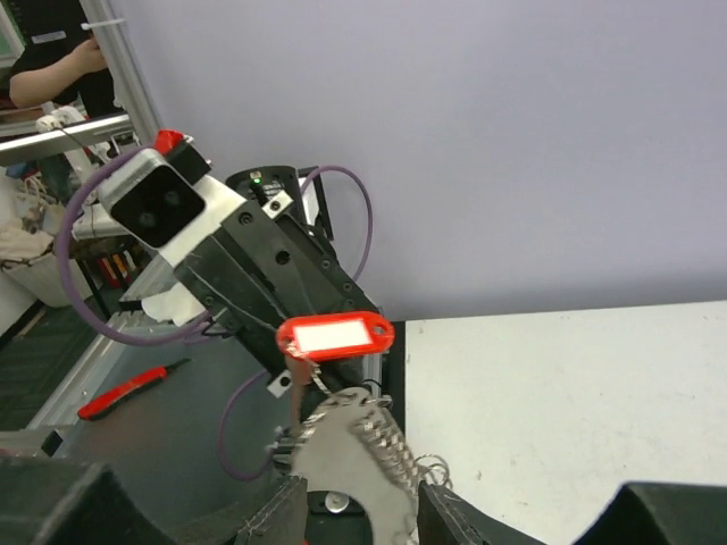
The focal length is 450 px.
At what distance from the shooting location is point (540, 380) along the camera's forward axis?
2.121ft

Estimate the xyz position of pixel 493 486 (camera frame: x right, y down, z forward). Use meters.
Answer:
(0.159, 0.260, 0.534)

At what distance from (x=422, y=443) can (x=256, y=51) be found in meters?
0.552

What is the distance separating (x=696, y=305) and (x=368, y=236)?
0.538 metres

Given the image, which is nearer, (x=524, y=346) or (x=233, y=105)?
(x=233, y=105)

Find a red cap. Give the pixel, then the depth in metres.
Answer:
(168, 140), 0.252 metres

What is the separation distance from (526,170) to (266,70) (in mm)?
388

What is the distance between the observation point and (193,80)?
58.3cm

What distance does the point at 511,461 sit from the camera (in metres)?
0.555

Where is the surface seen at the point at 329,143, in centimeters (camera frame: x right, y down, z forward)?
(-4.4, -17.9, 62.7)

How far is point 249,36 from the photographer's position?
21.50 inches

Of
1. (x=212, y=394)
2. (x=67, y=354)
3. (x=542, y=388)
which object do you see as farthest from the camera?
(x=67, y=354)

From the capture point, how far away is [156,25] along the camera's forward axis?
54.5 centimetres

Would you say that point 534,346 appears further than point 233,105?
Yes

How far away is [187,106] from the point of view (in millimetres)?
604

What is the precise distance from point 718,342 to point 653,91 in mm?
371

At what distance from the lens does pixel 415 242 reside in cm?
73.0

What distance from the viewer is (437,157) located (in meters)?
0.641
